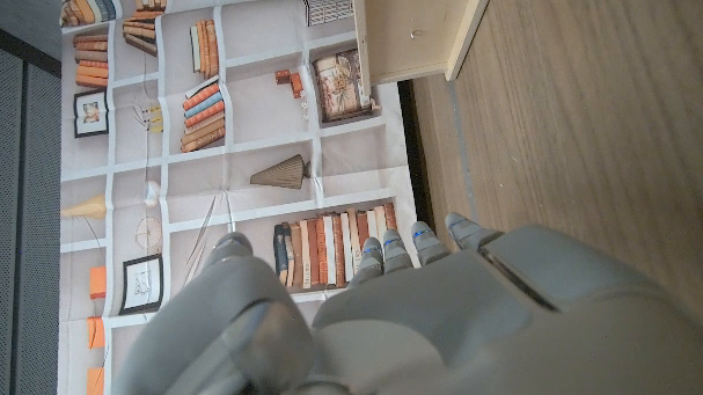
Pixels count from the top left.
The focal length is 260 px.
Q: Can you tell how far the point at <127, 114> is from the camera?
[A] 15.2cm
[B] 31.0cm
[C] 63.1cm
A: C
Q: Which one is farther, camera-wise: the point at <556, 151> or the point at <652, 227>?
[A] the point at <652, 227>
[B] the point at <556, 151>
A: B
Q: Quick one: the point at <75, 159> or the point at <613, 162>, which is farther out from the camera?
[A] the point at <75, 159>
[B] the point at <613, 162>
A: A
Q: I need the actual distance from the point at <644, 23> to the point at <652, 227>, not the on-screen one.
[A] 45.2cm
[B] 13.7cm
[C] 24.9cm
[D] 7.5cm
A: D
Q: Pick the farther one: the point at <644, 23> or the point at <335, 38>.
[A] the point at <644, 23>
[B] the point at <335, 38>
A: B
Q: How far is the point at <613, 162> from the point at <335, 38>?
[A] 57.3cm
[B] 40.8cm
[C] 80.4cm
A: A
